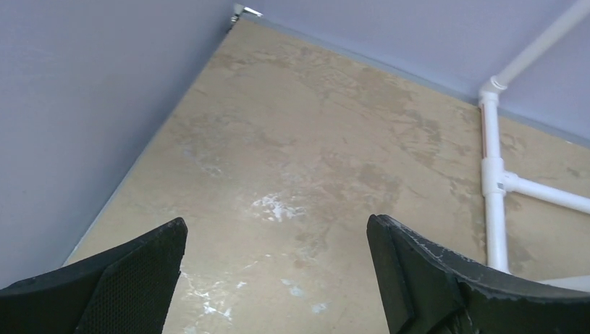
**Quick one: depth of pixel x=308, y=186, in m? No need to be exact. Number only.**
0.48

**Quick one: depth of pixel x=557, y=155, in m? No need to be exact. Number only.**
0.57

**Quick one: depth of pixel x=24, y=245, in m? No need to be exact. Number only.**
0.35

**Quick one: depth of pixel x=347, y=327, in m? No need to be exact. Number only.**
0.40

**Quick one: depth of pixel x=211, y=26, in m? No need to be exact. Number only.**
0.58

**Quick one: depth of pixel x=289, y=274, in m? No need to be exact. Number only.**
0.42

